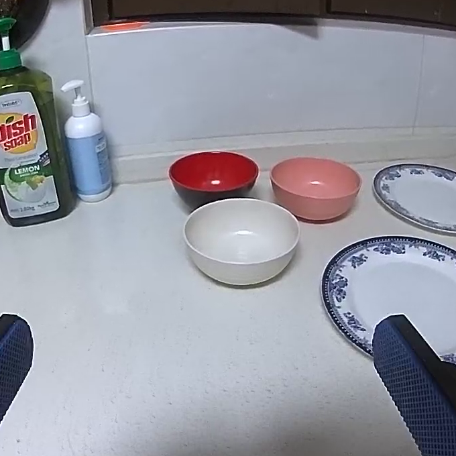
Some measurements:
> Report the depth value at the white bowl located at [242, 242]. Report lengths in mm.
481 mm
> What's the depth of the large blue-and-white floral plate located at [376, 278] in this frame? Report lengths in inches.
16.5 in
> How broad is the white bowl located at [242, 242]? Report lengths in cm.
12.0 cm
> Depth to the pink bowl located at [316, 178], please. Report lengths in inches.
22.8 in
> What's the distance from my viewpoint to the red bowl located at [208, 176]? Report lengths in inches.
22.9 in
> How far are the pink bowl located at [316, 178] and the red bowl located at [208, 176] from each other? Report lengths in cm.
15.6 cm
